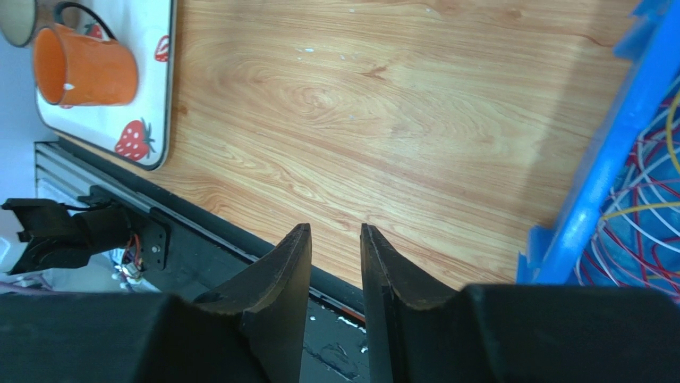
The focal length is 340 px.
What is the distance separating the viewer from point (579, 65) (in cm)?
23.0

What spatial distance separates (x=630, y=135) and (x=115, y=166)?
0.642 m

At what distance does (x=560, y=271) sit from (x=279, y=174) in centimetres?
27.7

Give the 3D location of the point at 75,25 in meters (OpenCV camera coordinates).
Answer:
(-0.387, -0.244, 0.504)

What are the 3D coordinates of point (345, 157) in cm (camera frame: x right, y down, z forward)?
(1.0, -3.2, 32.8)

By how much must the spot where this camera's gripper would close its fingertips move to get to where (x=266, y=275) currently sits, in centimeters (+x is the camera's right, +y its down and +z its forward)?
(-1.7, 0.5, -6.2)

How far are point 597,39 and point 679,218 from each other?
12.4cm

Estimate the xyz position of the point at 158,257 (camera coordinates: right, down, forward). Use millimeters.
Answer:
(-256, 98, 493)

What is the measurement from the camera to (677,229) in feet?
0.694

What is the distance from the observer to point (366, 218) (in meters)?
0.327

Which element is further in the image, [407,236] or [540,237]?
[407,236]

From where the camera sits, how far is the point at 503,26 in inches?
9.78

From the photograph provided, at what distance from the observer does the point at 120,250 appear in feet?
1.827

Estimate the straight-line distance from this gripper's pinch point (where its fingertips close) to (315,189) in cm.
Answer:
20.4

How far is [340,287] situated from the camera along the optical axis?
36.8 centimetres

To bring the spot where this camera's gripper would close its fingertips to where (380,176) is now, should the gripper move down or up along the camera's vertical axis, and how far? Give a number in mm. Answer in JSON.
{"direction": "up", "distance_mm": 29}

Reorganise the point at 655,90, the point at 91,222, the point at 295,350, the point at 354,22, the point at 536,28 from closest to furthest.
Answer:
1. the point at 295,350
2. the point at 655,90
3. the point at 536,28
4. the point at 354,22
5. the point at 91,222

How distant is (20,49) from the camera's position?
0.584 m

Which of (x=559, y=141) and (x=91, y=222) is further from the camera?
(x=91, y=222)

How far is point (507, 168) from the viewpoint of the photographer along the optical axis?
0.857 ft

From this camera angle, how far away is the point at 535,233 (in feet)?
0.814

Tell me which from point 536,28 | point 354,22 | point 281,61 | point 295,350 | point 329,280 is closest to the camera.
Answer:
point 295,350

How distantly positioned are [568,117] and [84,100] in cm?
51.5

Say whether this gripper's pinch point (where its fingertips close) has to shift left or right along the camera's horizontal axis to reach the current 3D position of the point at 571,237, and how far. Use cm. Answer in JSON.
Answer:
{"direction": "right", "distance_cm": 10.5}

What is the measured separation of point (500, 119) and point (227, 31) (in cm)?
29.9

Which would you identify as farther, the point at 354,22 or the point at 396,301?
the point at 354,22
